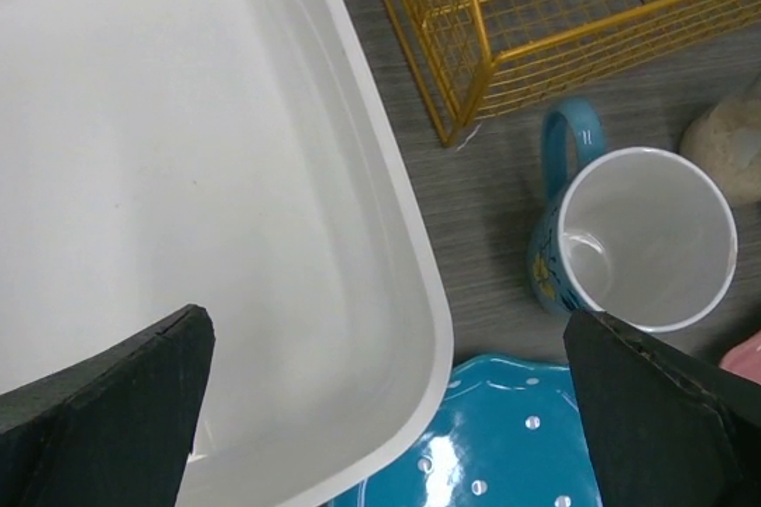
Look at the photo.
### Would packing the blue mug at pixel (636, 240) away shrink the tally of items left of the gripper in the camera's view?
no

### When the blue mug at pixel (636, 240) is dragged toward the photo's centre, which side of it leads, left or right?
left

